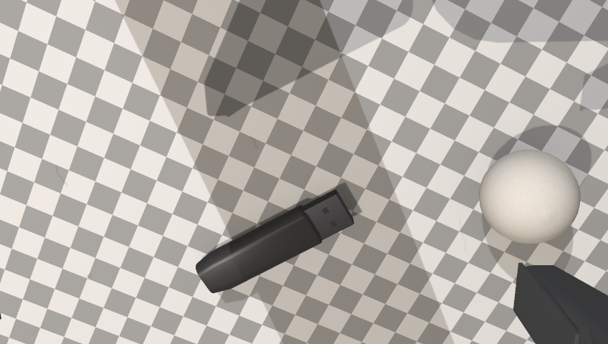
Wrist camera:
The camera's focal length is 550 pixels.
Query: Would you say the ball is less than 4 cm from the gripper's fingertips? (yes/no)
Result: no
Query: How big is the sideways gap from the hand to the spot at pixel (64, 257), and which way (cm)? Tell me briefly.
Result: Probably 7.2 cm left.
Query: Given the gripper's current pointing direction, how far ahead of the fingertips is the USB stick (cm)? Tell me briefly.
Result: Approximately 6.8 cm.
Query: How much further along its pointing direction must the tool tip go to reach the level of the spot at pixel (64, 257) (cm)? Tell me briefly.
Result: Still 7.7 cm.
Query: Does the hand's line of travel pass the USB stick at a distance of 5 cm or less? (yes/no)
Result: yes
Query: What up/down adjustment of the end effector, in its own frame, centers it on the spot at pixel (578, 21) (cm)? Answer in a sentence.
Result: Nudge it 4.6 cm up.
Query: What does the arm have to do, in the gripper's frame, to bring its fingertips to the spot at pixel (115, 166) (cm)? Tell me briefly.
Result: About 5.1 cm left, 0.1 cm up and 7.5 cm forward.
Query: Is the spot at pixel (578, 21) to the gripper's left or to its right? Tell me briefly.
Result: right
